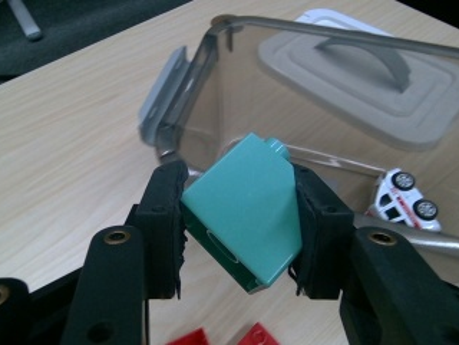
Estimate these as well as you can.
Q1. Is it the white toy car or the teal block that's farther from the camera?
A1. white toy car

Q2. Could you tell me how far apart the white toy car at (403,199) and the teal block at (244,209) really are? Answer in mm. Roughly is fine.
A2. 224

Q3. What's the minimum gripper opening that fits around the teal block? Answer in mm. Roughly is fine.
A3. 35

